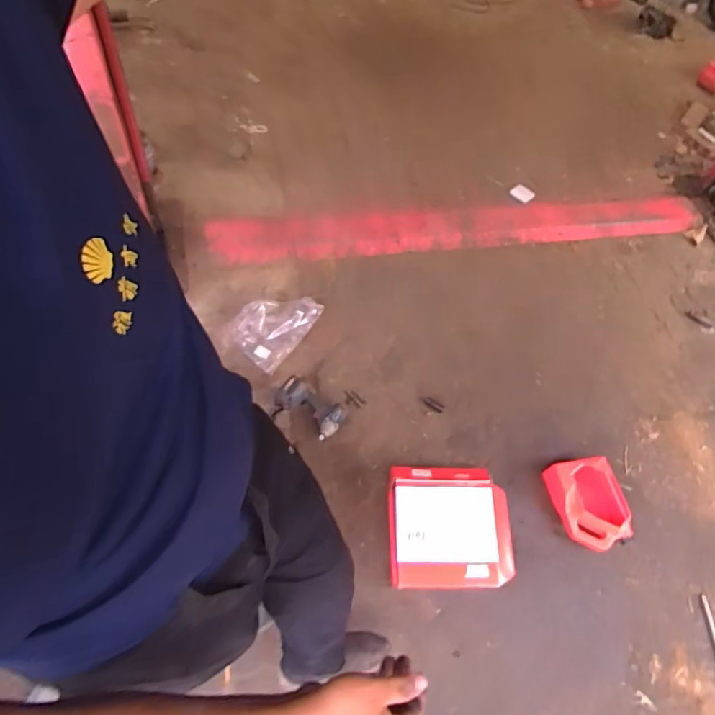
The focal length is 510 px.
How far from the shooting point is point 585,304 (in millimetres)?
2129

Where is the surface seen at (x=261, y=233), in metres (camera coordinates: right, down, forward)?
(-0.405, -0.521, 2.149)

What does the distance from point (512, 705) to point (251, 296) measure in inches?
60.69

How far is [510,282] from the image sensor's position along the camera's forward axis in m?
2.109

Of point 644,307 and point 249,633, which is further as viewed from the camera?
point 644,307

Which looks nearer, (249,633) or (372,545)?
(249,633)

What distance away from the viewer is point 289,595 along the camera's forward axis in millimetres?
863

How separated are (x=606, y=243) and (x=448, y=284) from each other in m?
0.827

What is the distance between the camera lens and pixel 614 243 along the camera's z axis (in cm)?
231.0

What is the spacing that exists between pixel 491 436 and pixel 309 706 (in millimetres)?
1360

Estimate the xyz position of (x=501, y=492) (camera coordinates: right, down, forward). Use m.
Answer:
(0.449, 0.419, 1.583)

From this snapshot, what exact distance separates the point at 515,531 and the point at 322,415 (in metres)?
0.714

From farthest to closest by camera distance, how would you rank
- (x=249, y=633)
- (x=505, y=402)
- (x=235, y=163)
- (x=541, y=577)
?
(x=235, y=163) → (x=505, y=402) → (x=541, y=577) → (x=249, y=633)

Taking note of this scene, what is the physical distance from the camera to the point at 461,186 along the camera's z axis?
2.386 meters

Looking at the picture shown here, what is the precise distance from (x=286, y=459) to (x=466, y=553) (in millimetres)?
919

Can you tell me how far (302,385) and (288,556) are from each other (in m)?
1.011

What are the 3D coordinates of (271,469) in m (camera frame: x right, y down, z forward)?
(-0.120, 0.157, 0.723)

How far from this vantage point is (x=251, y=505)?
57.8cm

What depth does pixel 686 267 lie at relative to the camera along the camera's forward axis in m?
2.300

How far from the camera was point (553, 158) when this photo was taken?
261.7 cm

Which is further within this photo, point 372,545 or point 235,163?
point 235,163

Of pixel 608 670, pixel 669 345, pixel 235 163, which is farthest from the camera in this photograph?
pixel 235 163

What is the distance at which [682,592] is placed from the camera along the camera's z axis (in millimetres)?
1488
